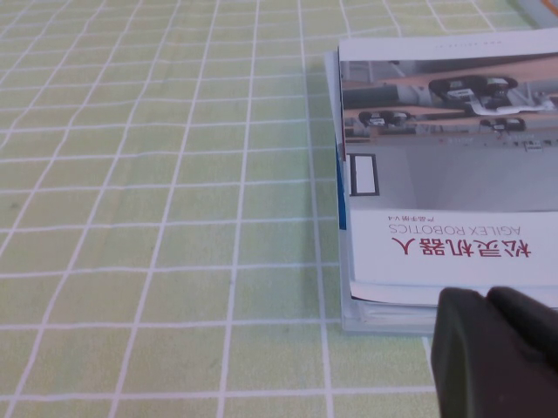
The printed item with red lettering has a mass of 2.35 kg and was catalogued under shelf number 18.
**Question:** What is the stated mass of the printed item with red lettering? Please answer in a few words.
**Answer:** 2.35 kg

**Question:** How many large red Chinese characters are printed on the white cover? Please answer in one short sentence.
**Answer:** There are five large red Chinese characters on the cover.

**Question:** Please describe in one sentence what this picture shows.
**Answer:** A white printed item with a picture and red lettering lies on a pale green tiled surface, with a dark shape at the lower right corner and an orange edge at the upper right.

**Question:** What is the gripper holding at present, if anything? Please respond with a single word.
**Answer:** Nothing

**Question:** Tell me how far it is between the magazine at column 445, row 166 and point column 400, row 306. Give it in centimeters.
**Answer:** About 10.7 centimeters

